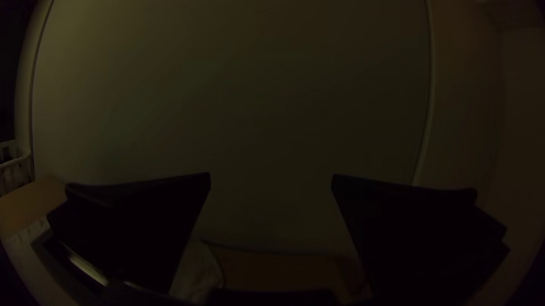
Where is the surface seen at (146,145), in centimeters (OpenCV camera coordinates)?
(-34.0, 4.5, 45.0)

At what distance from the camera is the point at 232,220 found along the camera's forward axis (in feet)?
1.59

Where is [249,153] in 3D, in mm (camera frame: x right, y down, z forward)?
(-53, 58, 470)

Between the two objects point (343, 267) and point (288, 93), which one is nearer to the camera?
point (288, 93)

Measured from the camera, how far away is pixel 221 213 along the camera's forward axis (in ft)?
1.58

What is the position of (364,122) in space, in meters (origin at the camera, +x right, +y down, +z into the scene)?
(0.250, -0.019, 0.482)

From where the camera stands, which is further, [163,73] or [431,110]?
[431,110]

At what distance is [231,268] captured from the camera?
1.271 ft

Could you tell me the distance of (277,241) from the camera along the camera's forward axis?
500 mm

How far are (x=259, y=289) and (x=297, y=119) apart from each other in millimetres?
422

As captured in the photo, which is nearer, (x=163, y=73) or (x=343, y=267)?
(x=163, y=73)

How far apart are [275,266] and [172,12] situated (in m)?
0.73

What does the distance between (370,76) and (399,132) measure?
19.6 centimetres

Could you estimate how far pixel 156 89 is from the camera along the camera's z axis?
435mm

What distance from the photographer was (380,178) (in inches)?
20.06

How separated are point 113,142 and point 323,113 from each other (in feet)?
1.98

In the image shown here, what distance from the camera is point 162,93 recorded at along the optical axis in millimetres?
438

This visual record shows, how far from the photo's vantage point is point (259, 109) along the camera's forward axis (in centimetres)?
45.9

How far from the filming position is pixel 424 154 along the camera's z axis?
0.51 meters

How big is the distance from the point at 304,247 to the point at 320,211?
134 mm

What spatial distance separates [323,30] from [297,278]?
0.63 meters
